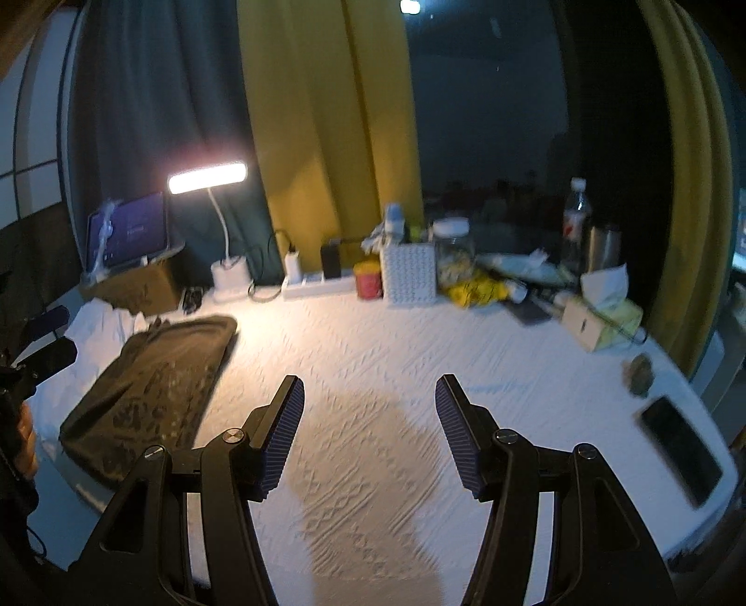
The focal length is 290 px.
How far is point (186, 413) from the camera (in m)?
0.29
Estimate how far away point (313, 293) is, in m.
0.60
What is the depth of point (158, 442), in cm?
24.3
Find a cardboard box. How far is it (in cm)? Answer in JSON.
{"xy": [148, 289], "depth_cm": 52.0}
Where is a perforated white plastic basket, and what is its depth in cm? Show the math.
Pixel: (408, 266)
Opposite edges: (382, 275), (435, 273)
Size in the image = √((435 − 382)² + (275 − 273)²) = 53 px
True size ≈ 9.4 cm
Depth = focal length × true size ÷ size in the image = 290 × 9.4 ÷ 53 = 51.4 cm
